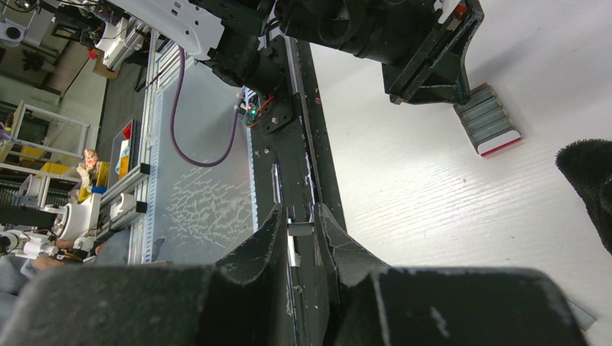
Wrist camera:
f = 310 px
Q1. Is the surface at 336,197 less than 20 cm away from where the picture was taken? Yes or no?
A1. No

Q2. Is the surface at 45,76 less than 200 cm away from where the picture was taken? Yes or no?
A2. No

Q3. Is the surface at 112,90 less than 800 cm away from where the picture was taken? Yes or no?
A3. Yes

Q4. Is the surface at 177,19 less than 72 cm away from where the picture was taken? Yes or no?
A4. Yes

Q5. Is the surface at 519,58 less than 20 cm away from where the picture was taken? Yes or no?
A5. No

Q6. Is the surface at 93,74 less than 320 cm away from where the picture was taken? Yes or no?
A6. No

